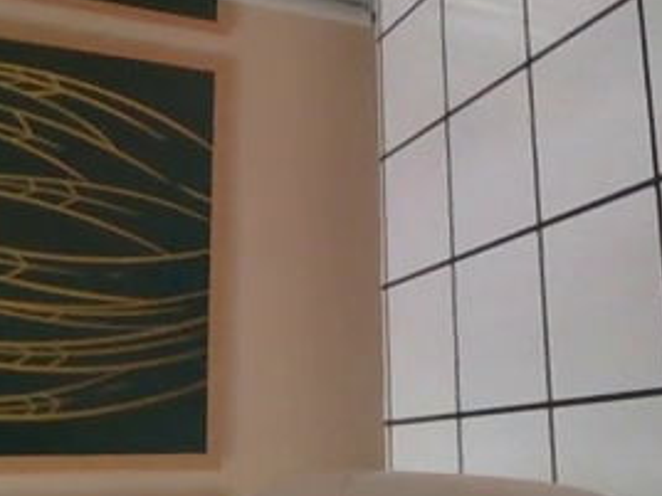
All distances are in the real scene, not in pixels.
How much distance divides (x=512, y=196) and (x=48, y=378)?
35.8 centimetres

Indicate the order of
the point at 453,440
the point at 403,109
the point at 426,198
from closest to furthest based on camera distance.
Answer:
the point at 453,440
the point at 426,198
the point at 403,109

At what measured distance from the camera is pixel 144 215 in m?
0.77

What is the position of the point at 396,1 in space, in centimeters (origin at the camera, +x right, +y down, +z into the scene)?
(5.2, -19.2, 75.2)

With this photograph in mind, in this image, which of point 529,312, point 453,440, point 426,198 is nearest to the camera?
point 529,312

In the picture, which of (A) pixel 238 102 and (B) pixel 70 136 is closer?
(B) pixel 70 136

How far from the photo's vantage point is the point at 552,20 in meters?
0.55

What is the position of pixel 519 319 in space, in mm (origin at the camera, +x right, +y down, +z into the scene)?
(110, 41, 561)

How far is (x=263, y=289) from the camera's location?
78.4 centimetres

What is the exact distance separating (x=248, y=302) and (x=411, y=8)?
26.0 centimetres

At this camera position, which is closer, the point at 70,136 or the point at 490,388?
the point at 490,388

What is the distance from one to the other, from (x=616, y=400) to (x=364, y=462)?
1.022 ft

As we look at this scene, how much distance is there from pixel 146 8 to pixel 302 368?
0.32 m

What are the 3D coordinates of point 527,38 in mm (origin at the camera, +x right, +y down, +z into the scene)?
(118, -126, 574)

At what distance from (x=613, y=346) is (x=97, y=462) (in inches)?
15.60

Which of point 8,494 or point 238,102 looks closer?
point 8,494

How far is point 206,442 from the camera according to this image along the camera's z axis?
74.1 centimetres

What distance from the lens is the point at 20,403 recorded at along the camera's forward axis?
701 mm

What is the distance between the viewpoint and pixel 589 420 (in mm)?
494

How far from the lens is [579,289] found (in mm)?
510

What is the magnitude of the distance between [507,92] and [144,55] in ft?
1.09

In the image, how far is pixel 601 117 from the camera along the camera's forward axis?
502mm

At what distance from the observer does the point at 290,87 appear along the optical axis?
2.736 ft
